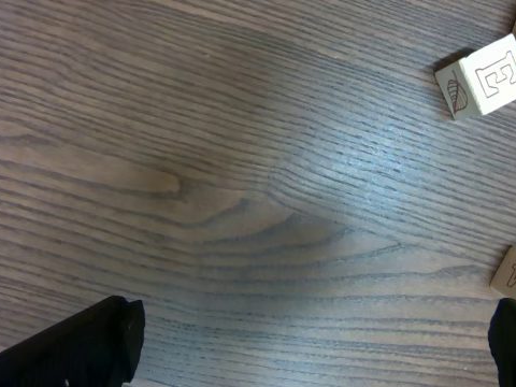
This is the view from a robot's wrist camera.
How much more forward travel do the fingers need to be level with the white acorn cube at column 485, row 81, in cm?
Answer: Approx. 10.9 cm.
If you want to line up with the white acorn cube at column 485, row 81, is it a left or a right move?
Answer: Right.
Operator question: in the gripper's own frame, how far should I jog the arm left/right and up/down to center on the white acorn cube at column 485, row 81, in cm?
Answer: Right by 9.1 cm / up by 4.7 cm.
